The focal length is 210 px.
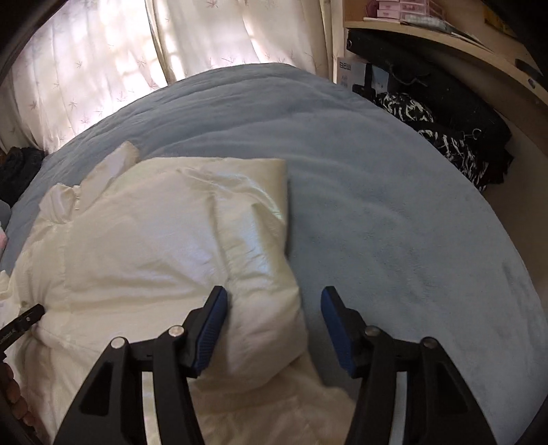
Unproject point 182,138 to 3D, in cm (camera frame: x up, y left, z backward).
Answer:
(18.2, 17.3, -33.6)

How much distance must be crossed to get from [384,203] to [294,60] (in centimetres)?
98.1

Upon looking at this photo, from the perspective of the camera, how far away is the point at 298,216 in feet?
0.679

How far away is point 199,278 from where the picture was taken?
12.3 centimetres

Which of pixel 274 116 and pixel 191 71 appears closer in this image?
pixel 274 116

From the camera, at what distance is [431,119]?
0.467 meters

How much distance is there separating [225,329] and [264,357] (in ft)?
0.082

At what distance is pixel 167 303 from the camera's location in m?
0.117

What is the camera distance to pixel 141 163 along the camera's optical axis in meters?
0.240

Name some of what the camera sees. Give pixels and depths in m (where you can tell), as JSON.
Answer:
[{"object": "wooden shelf", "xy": [426, 33]}, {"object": "jacket", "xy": [154, 239], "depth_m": 0.135}, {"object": "black-and-white patterned garment", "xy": [427, 130], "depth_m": 0.448}]

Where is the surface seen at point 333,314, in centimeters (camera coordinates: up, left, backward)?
(-3.8, -2.8, -9.5)

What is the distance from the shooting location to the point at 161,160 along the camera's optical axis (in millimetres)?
238

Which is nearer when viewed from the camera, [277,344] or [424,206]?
[277,344]

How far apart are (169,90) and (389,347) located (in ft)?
3.197

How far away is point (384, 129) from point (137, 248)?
40.6 centimetres

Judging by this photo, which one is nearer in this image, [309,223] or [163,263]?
[163,263]

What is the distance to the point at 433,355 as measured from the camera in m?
0.053

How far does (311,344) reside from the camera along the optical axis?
0.138m
